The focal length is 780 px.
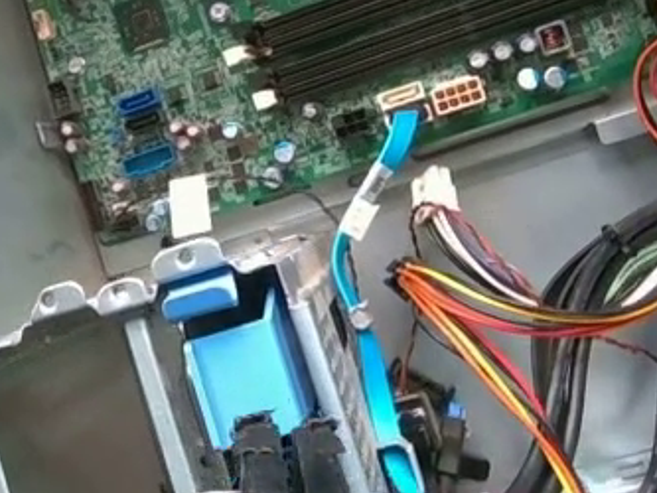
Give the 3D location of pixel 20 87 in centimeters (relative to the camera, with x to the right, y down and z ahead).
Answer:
(-12.6, -6.5, 30.3)

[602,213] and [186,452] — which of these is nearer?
[186,452]

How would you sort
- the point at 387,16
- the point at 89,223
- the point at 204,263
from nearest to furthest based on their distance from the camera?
the point at 204,263 → the point at 387,16 → the point at 89,223

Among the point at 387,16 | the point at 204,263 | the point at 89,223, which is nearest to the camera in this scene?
the point at 204,263

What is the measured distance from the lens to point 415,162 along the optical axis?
32.5 centimetres

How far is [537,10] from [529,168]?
63 mm

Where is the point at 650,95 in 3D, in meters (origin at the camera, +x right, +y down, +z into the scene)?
(0.122, -0.058, 0.311)

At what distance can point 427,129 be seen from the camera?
1.030ft

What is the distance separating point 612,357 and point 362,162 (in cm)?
12.4

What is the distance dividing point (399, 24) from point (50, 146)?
5.99 inches

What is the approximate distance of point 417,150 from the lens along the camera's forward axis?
0.323 metres

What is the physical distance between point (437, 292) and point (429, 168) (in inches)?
2.78

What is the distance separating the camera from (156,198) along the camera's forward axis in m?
0.324

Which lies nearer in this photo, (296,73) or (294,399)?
(294,399)

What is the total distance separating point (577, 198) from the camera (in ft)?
1.066

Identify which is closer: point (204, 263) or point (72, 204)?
point (204, 263)

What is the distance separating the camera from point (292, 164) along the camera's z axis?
31.8cm

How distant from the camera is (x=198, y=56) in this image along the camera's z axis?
0.319 metres

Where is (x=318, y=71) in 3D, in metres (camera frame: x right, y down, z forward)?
(-0.004, -0.070, 0.309)

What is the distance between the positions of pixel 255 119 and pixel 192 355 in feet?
0.516

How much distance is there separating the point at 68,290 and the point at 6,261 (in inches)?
3.56

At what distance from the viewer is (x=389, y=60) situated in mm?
307

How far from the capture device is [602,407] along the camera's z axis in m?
0.331
